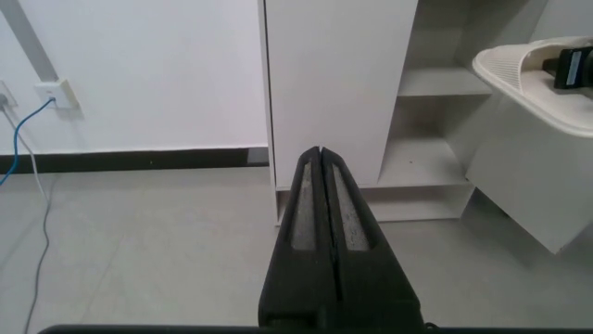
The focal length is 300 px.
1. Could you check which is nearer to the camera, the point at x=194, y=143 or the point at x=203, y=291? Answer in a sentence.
Checking the point at x=194, y=143 against the point at x=203, y=291, the one with less depth is the point at x=203, y=291.
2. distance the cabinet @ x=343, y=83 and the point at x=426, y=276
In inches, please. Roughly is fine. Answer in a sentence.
From the cabinet @ x=343, y=83 to the point at x=426, y=276 it is 18 in.
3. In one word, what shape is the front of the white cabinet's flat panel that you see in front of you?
Rectangular
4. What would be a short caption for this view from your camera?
White cabinet with open shelves by a wall
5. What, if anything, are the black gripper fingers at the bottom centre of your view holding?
The gripper fingers are closed together and don't appear to be holding anything.
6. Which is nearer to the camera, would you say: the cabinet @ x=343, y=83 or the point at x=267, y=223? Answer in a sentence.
In the comparison between the cabinet @ x=343, y=83 and the point at x=267, y=223, the closer to the camera is the cabinet @ x=343, y=83.
